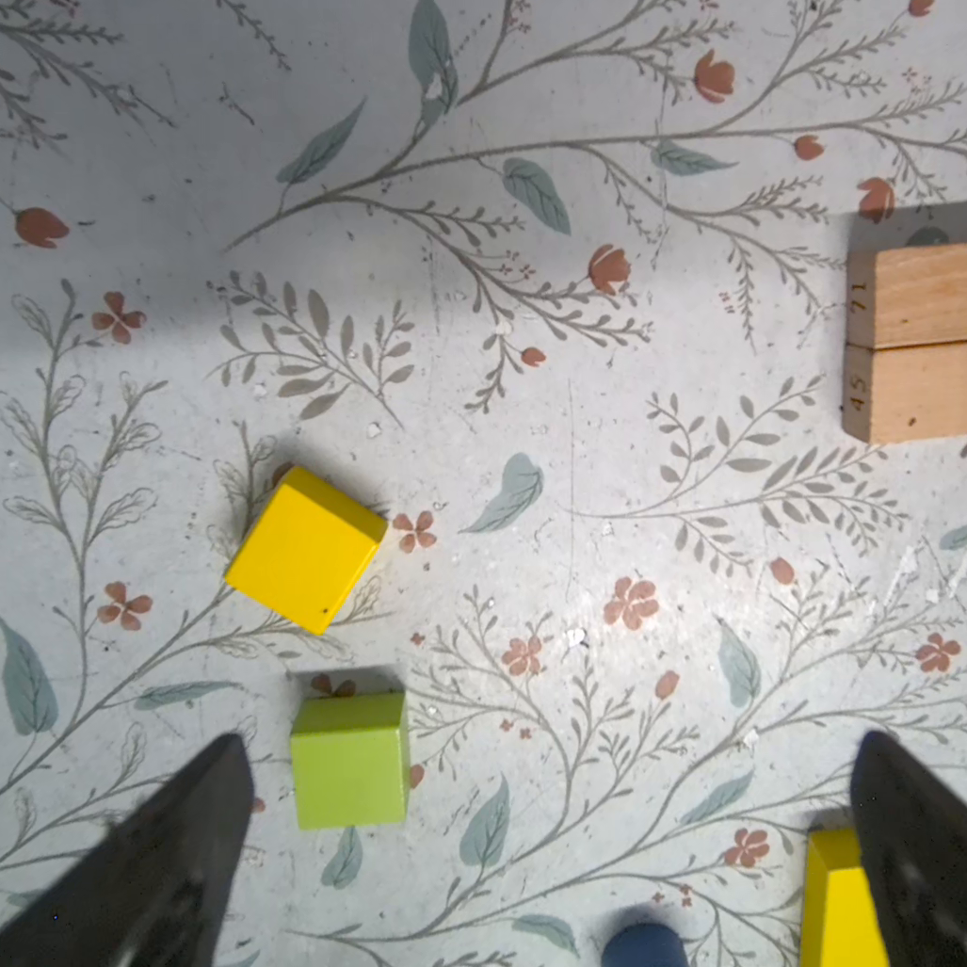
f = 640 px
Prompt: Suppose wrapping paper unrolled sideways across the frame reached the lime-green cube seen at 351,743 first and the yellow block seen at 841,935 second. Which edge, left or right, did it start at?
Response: left

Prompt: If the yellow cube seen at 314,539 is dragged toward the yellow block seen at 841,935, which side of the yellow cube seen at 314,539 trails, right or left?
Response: left

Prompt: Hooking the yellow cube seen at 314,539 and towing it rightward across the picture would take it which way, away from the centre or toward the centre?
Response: toward the centre

